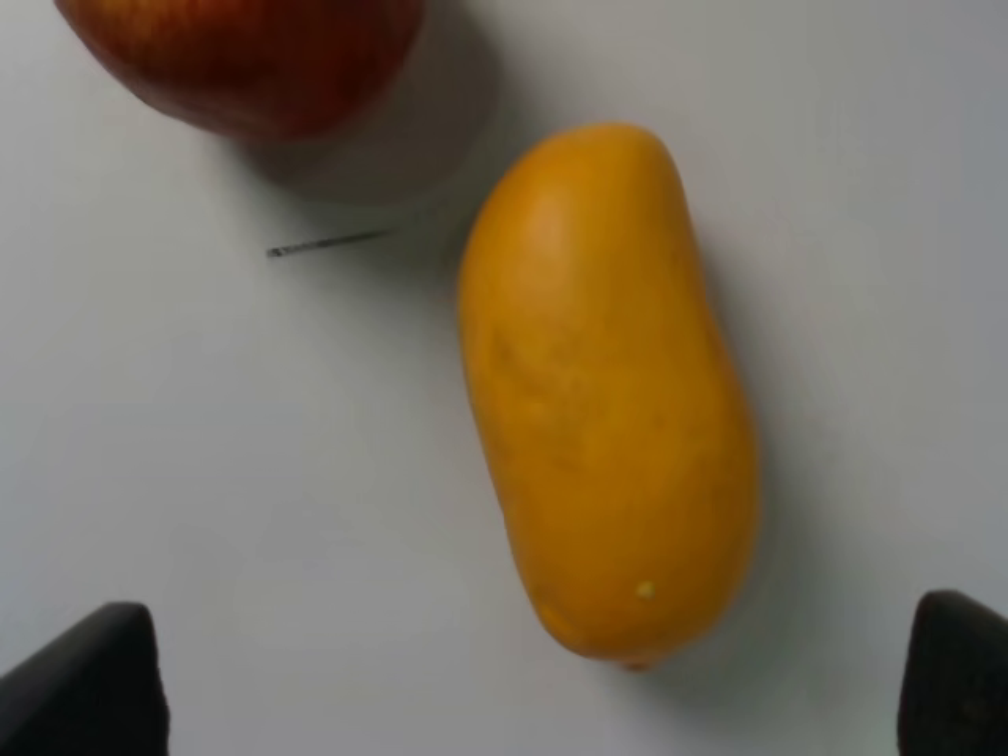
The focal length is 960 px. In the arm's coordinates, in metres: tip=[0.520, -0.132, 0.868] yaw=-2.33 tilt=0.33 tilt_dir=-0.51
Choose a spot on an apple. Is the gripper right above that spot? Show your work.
Apple: pixel (244, 60)
Going straight down, the gripper lands at: (538, 485)
Error right in the picture ≈ -0.059 m
Error up in the picture ≈ 0.087 m
Picture right, in the arm's axes = (cos(yaw), sin(yaw)) = (cos(-2.33), sin(-2.33)) = (-0.688, -0.725)
Picture up, in the arm's axes = (-sin(yaw), cos(yaw)) = (0.725, -0.688)
Move = error right × picture right + error up × picture up = -0.059 × (-0.688, -0.725) + 0.087 × (0.725, -0.688) = (0.104, -0.017) m
Target = tip + move = (0.520, -0.132) + (0.104, -0.017) = (0.624, -0.149) m
Length of the move = √(0.104² + (-0.017)²) = 0.105 m
Lined up (within 0.02 m)? 0.105 ≥ 0.02, so no
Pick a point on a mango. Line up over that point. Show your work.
Mango: pixel (607, 396)
Going straight down, the gripper lands at: (538, 485)
Error right in the picture ≈ 0.015 m
Error up in the picture ≈ 0.019 m
Picture right, in the arm's axes = (cos(yaw), sin(yaw)) = (cos(-2.33), sin(-2.33)) = (-0.688, -0.725)
Picture up, in the arm's axes = (-sin(yaw), cos(yaw)) = (0.725, -0.688)
Move = error right × picture right + error up × picture up = 0.015 × (-0.688, -0.725) + 0.019 × (0.725, -0.688) = (0.003, -0.024) m
Target = tip + move = (0.520, -0.132) + (0.003, -0.024) = (0.523, -0.156) m
Length of the move = √(0.003² + (-0.024)²) = 0.024 m
Lined up to begin with (within 0.02 m)? 0.024 ≥ 0.02, so no
